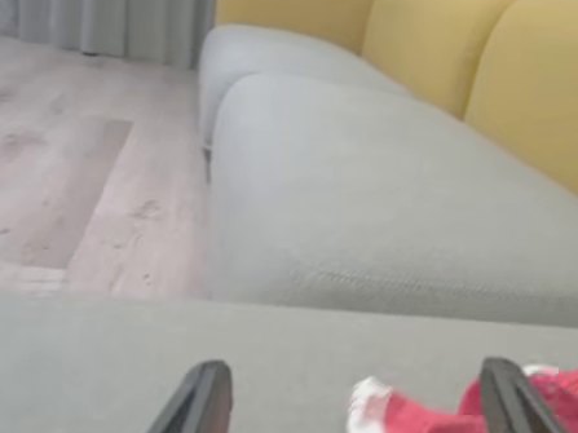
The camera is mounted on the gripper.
Operator: When you look at this picture and think about how far things are from the camera, which would you say is nearer, the spot at pixel (65,8) or the spot at pixel (292,0)? Answer in JSON.
Robot: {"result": "spot at pixel (292,0)"}
Operator: How much distance separates the camera from the spot at pixel (113,80)? (Unit: centimetres) Answer in JSON.
Robot: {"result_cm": 293}
Operator: The spot at pixel (192,332) is it farther from camera than the spot at pixel (83,188)? Answer in JSON.
Robot: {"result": false}
